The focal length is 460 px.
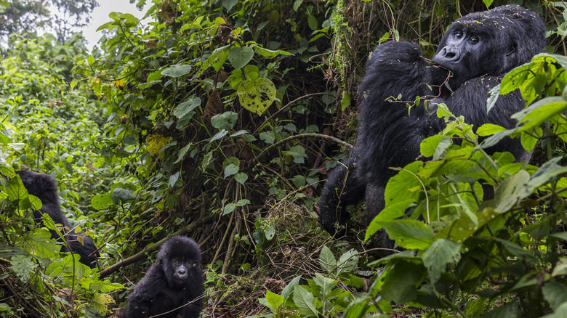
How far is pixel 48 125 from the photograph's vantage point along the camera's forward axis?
599 cm

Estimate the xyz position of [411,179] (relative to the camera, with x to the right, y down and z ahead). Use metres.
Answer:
(0.33, 0.05, 1.19)

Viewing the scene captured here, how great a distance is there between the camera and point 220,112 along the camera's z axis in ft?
10.7

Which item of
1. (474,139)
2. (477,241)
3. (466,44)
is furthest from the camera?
(466,44)

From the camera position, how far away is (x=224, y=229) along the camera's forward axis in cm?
323

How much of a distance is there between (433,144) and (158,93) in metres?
2.72

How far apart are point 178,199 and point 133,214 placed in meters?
0.48

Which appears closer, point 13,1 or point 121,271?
point 121,271

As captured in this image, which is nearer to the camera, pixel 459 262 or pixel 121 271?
pixel 459 262

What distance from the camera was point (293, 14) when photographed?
11.7 feet

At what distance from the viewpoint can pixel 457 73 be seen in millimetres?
2348

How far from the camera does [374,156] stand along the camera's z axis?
7.63 feet

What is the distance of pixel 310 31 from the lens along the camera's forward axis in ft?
12.1

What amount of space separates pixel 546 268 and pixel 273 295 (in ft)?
3.00

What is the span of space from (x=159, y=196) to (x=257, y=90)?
106cm

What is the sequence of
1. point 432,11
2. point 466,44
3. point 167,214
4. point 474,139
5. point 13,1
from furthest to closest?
point 13,1, point 167,214, point 432,11, point 466,44, point 474,139

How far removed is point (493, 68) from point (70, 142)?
17.2 ft

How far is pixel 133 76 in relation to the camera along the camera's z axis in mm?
3609

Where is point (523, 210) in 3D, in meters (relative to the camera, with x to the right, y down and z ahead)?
(0.56, 0.12, 1.07)

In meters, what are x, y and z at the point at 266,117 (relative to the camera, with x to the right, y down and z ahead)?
(-0.12, -0.30, 3.38)

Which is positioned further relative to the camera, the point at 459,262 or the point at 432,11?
the point at 432,11

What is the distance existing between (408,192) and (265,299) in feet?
3.09

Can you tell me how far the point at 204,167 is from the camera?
3.00 metres
